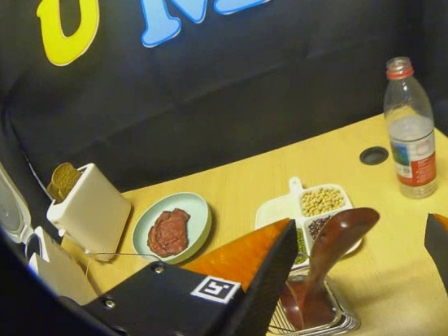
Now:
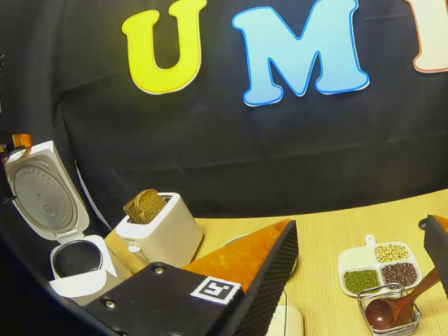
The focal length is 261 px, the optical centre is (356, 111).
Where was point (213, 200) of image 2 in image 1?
[142, 167]
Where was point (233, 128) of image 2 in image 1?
[140, 78]
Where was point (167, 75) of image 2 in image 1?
[72, 41]
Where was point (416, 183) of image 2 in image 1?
[356, 105]
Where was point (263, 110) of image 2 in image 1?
[164, 48]
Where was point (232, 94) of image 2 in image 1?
[131, 41]
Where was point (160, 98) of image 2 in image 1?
[71, 67]
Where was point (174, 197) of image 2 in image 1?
[88, 168]
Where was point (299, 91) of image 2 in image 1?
[198, 17]
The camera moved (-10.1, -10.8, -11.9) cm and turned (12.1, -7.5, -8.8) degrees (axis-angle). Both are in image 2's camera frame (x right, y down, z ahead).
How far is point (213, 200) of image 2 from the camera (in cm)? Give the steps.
Match in image 1: (142, 167)
Lens distortion: too large to triangulate
Estimated depth ≈ 67.1 cm
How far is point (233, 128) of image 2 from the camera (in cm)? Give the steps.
Match in image 1: (140, 78)
Lens distortion: too large to triangulate
Estimated depth ≈ 64.8 cm
